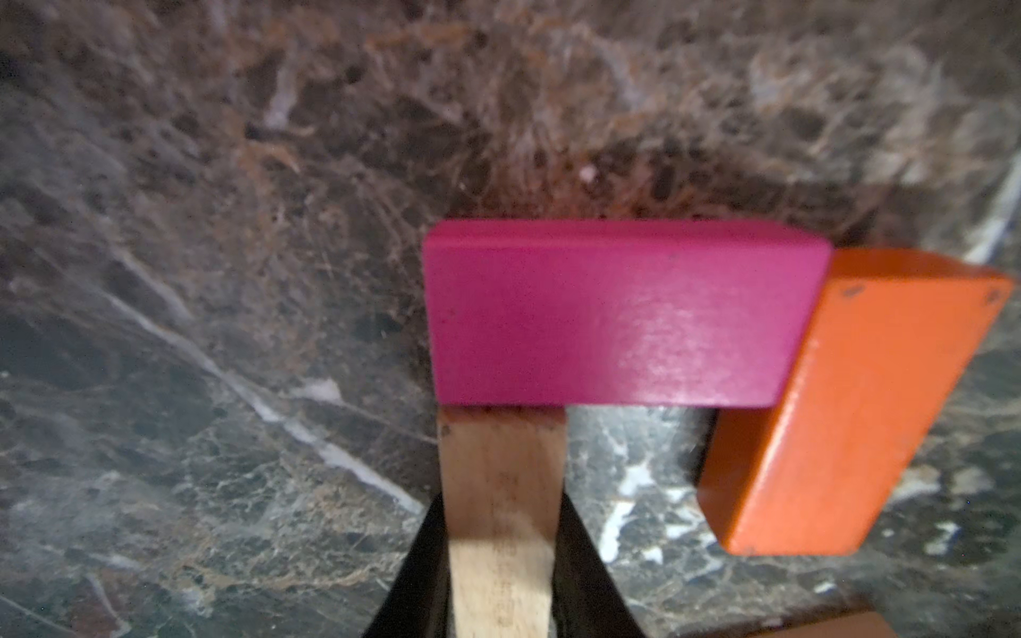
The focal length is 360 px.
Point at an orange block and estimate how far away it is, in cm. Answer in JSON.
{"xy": [846, 402], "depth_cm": 6.2}
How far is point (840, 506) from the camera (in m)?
0.07
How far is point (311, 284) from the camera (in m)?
0.07
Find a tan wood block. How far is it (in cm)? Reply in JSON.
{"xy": [501, 525], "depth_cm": 7.6}
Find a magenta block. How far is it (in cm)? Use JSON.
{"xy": [618, 315], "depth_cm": 5.7}
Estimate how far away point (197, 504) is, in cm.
10.0
